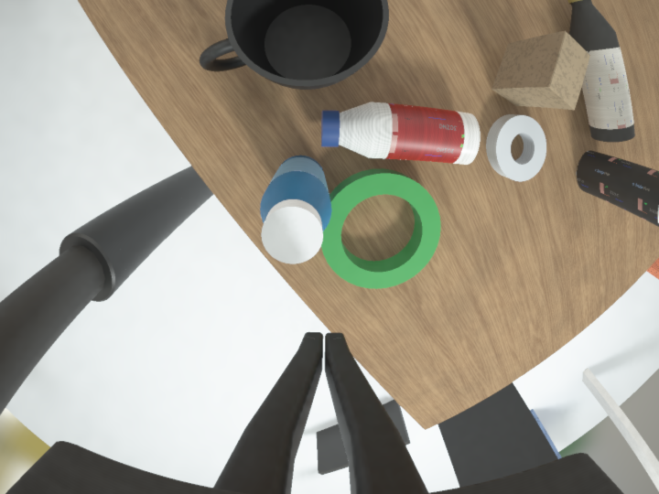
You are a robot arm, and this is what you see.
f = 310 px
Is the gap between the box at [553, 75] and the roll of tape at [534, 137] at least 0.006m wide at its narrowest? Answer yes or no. Yes
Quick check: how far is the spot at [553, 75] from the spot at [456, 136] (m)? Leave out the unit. 0.097
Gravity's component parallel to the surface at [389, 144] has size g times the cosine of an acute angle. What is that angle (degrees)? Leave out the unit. 64
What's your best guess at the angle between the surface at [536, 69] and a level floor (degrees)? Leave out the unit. 90
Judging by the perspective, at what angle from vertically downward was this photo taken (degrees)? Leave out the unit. 24
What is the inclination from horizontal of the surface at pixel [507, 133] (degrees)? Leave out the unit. 0
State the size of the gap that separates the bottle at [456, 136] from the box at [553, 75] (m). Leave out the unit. 0.047
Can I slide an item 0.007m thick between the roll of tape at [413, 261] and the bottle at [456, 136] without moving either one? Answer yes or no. Yes
